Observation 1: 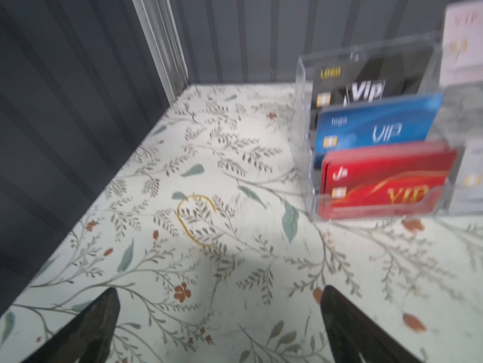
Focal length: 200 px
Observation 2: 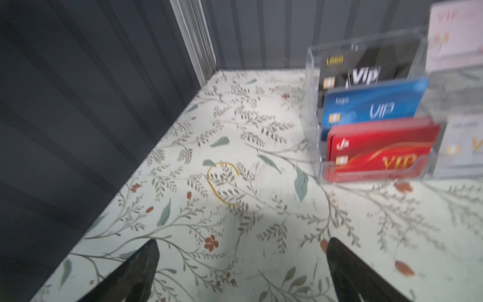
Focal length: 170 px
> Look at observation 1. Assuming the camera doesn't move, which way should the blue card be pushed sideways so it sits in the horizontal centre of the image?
left
